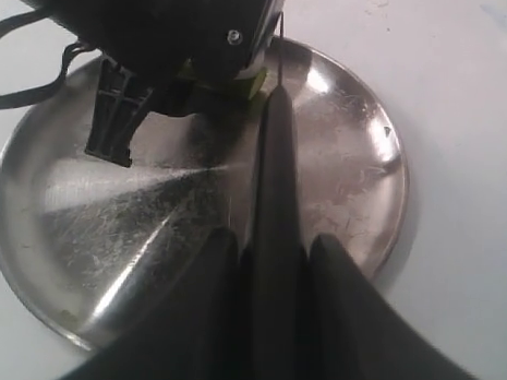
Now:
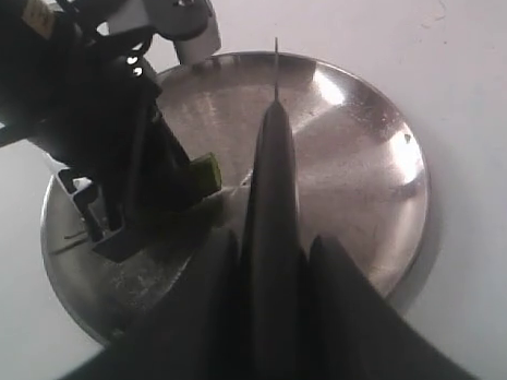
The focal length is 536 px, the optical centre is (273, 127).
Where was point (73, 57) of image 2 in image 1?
moved
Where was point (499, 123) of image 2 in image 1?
[441, 111]
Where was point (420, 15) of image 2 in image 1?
[364, 1]
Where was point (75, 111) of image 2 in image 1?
moved
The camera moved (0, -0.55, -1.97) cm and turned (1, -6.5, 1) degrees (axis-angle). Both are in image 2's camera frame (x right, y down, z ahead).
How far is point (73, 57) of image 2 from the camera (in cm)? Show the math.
In image 1: it moved, so can't triangulate
Depth: about 25.6 cm
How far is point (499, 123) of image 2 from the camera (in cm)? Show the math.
In image 1: (441, 111)
Lens distortion: small
With the camera's turn undone = (441, 111) rotated by (-1, 6.5, -1) degrees = (510, 116)
Parallax in x = 510 - 499 = 11 px
Pixels from centre = 510 - 273 = 237 px
Depth = (focal length * move right - pixels from centre * move ahead) / parallax = (536 * 0 - 237 * (-1.97)) / 11 = (0 - (-466.89)) / 11 = 466.89 / 11 = 42.4 cm
